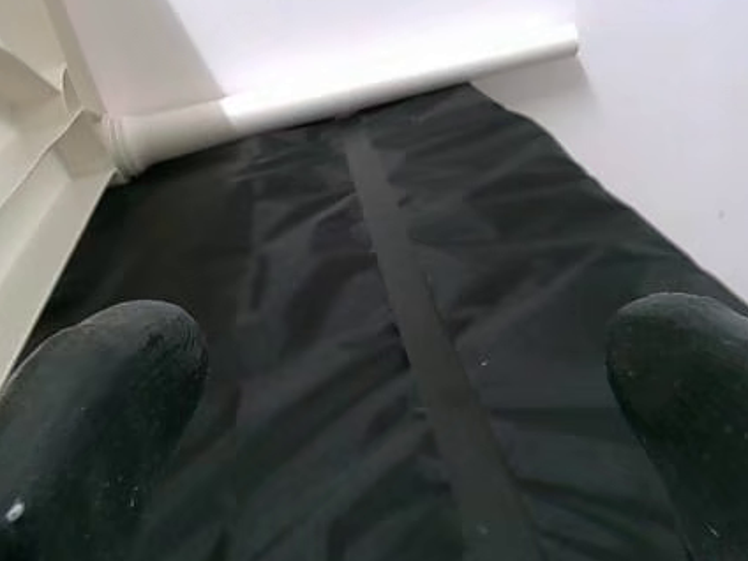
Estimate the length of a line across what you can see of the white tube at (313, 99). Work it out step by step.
Physical size ≈ 35.1 cm
Opposite edges: (111, 149), (577, 36)
Size in the image = √((577 − 111)² + (149 − 36)²) = 480 px
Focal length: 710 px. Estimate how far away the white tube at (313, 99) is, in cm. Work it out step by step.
Distance from the camera = focal length × physical size / size in the image = 710 × 35.1 / 480 = 51.9 cm
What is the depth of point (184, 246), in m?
0.41
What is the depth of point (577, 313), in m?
0.27
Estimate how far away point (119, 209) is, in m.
0.48
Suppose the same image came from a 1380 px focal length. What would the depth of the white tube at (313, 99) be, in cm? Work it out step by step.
Distance from the camera = focal length × physical size / size in the image = 1380 × 35.1 / 480 = 100.9 cm
